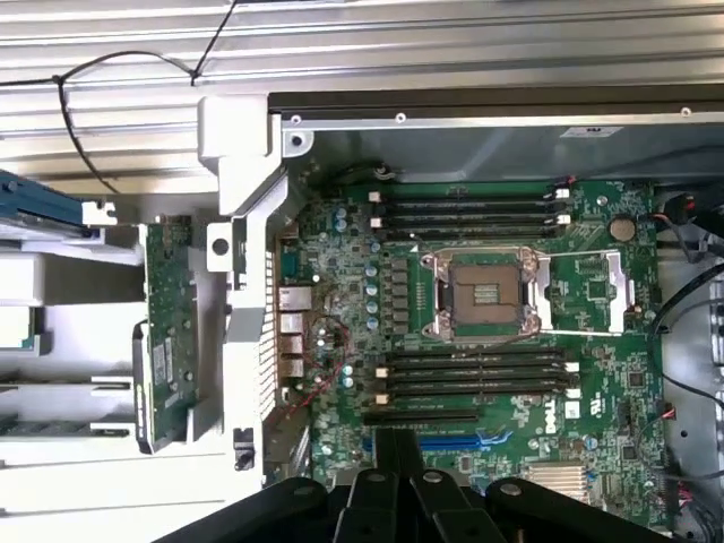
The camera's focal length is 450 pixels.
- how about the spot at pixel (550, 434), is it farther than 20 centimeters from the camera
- yes
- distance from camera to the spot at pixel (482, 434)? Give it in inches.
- I'd estimate 14 inches.
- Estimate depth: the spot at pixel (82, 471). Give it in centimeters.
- The depth is 37 centimeters.
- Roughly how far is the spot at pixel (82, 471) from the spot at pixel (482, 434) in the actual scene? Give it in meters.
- Around 0.34 meters.
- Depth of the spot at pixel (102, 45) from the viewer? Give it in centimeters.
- Somewhere near 39 centimeters.
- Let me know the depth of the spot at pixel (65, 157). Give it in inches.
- About 15 inches.
